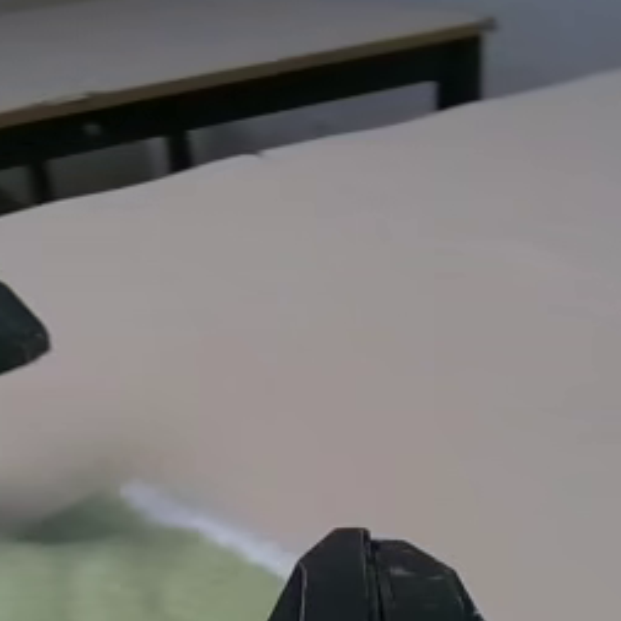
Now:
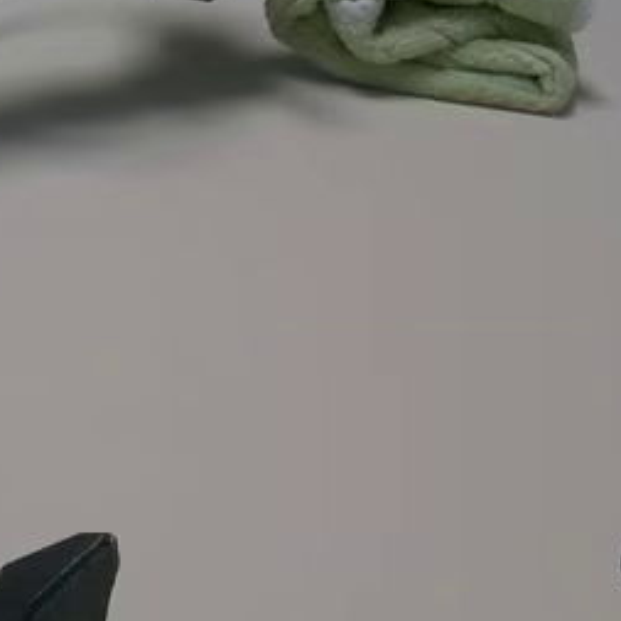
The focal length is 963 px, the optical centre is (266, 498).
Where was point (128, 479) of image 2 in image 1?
out of view
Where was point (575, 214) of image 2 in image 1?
[300, 412]
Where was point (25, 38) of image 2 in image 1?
out of view
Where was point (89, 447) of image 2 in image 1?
out of view
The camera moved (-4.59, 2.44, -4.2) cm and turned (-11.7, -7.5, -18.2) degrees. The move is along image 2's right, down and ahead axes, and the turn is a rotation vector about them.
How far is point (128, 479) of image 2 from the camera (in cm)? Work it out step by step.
Same point in image 1: out of view, so can't triangulate
Depth ≈ 25.8 cm
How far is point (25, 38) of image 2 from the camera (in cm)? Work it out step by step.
Same point in image 1: out of view, so can't triangulate
Depth ≈ 45.6 cm
